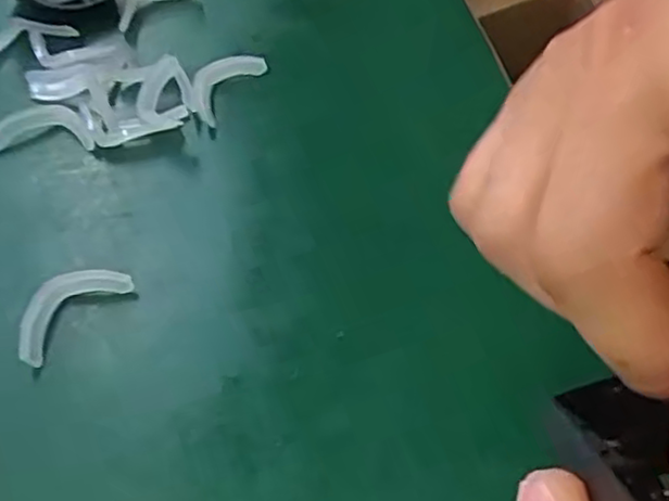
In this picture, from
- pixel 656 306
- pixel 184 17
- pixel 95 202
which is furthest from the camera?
pixel 184 17

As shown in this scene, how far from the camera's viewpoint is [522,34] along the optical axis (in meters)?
0.87

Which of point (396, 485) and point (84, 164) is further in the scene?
point (84, 164)

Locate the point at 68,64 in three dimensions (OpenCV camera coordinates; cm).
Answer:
(-12.5, -8.8, 36.7)

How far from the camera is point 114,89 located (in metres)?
0.37

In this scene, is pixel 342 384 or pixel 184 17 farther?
pixel 184 17

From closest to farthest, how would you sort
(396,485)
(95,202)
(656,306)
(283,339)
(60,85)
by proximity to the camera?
(656,306)
(396,485)
(283,339)
(95,202)
(60,85)

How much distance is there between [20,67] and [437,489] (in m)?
0.28

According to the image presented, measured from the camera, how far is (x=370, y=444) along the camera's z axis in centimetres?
25.3

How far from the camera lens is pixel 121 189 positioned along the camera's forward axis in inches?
12.83

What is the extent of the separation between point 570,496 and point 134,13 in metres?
0.36

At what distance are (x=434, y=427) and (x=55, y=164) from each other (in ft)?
0.67

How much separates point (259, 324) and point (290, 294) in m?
0.02

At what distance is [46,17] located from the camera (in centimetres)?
38.3

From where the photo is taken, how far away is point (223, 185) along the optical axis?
12.83 inches

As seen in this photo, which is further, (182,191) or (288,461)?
(182,191)

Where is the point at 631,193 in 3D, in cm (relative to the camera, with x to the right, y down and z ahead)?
(5.6, -1.1, 13.8)

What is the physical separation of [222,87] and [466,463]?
0.695ft

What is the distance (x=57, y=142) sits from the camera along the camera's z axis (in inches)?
13.56

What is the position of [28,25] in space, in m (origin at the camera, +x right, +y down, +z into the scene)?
(-0.150, -0.111, 0.384)

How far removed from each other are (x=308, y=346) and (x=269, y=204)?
74mm

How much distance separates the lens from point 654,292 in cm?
13.7

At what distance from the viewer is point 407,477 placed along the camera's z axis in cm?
24.5
